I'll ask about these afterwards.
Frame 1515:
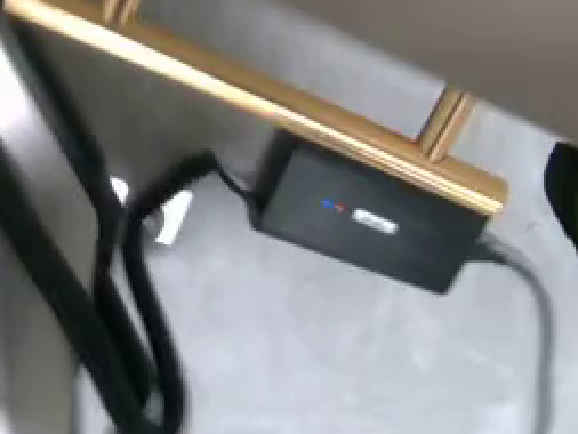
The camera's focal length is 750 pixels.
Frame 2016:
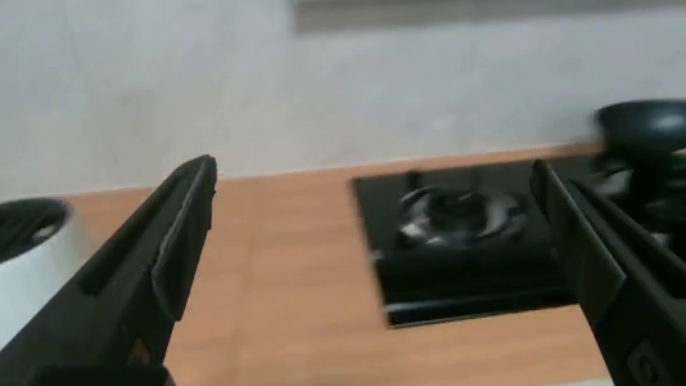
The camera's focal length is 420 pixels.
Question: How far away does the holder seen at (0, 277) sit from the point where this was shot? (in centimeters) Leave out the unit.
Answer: 37.2

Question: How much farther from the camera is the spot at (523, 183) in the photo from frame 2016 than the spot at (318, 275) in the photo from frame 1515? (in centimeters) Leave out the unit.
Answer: 16.1

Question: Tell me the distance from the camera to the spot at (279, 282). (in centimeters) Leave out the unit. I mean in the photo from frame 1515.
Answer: 68.8

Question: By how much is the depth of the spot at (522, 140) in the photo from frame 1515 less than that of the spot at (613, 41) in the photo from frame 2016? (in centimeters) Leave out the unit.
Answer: 26.9

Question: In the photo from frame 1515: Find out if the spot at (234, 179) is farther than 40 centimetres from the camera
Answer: yes

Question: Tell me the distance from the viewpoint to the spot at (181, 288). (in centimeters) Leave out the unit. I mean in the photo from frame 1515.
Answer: 66.9

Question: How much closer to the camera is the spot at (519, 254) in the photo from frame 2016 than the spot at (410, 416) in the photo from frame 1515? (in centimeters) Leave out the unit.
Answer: 12.9

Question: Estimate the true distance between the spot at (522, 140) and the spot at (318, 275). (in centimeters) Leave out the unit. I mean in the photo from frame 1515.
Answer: 21.8

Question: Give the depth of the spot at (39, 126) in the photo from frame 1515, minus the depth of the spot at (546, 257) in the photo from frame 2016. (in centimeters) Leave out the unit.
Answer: -28.6

